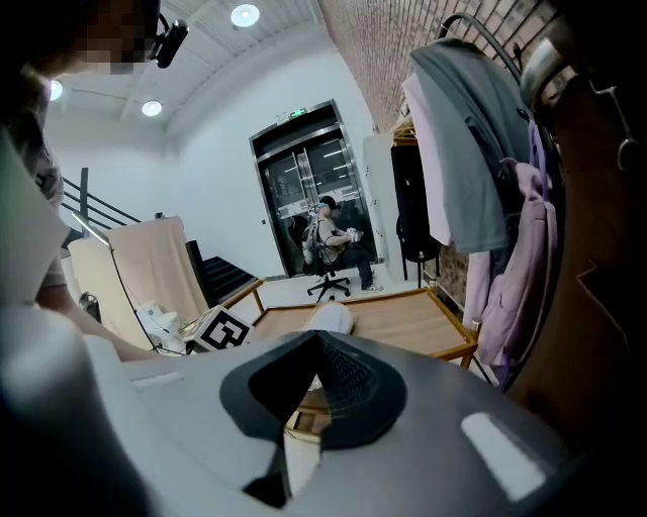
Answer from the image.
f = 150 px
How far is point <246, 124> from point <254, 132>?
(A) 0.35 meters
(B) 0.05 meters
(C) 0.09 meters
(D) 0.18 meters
A
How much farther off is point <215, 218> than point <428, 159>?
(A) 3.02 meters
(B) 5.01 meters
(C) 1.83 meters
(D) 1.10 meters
A
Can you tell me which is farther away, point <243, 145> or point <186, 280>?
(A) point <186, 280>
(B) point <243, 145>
B
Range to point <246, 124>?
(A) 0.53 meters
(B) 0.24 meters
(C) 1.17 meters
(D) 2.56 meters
D
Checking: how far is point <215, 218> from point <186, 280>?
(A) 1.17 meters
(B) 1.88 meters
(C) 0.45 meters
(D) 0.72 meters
B
